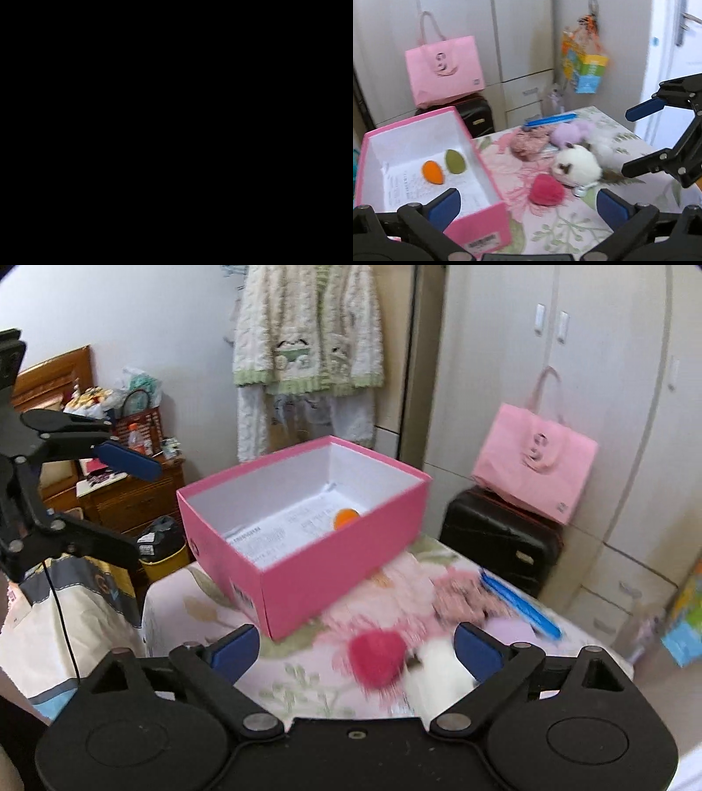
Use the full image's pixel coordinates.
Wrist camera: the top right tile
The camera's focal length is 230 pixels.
Prompt: How far should the jaws open to grab the green sponge at (455, 161) in centimeters? Round it.
Response: around 4 centimeters

Prompt: Which is nearest the camera out of the blue flat strip at (550, 120) and the red heart plush at (547, 190)?
Response: the red heart plush

